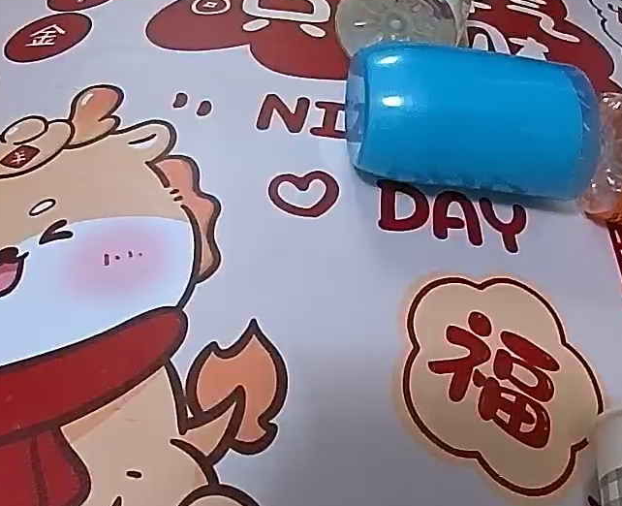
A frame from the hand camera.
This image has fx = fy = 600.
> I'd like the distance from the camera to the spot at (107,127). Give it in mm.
approximately 277 millimeters
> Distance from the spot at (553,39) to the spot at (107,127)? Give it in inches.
approximately 12.7 inches
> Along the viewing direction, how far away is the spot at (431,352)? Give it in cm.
approximately 21.0 centimeters
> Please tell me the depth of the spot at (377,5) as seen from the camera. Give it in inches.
approximately 11.7 inches
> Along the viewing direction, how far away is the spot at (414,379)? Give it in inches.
approximately 8.0 inches
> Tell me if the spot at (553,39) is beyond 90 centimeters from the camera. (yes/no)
no
